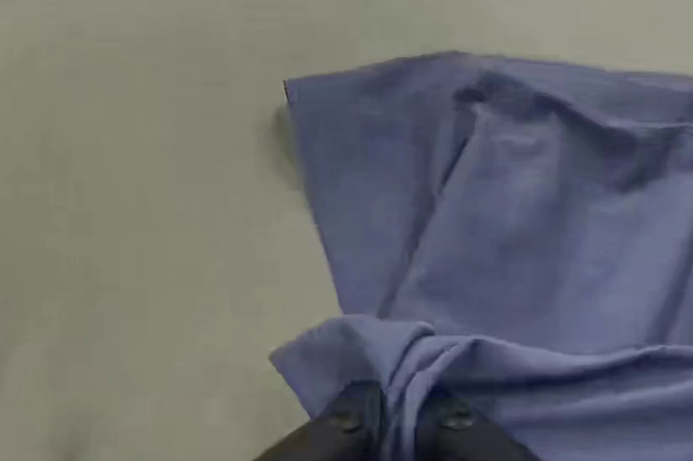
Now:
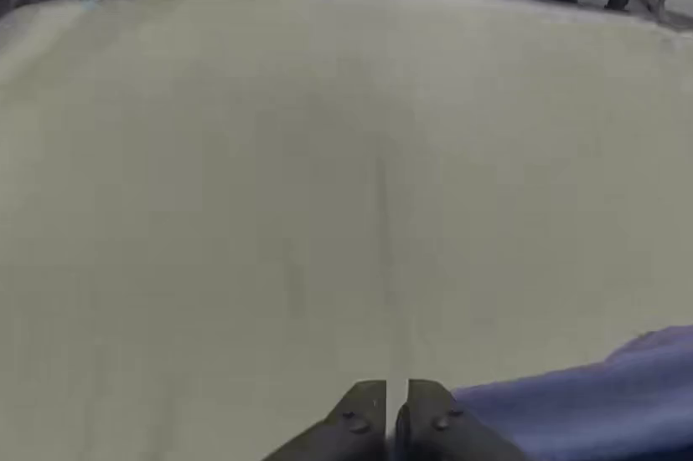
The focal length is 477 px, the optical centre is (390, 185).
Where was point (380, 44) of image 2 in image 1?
out of view
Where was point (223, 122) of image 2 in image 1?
[221, 10]
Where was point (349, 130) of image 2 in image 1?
[391, 21]
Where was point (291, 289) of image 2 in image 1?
[277, 261]
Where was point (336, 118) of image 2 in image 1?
[374, 6]
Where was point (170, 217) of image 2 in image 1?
[123, 138]
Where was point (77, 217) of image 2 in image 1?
[13, 140]
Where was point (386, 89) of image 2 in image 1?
out of view
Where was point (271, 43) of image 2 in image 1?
out of view
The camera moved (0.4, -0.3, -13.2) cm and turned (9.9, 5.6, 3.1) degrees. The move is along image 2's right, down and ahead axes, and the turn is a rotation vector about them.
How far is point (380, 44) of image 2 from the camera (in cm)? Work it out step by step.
In image 1: out of view, so can't triangulate
Depth ≈ 66.6 cm
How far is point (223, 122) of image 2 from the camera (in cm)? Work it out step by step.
In image 1: (221, 10)
Lens distortion: too large to triangulate
Depth ≈ 47.5 cm
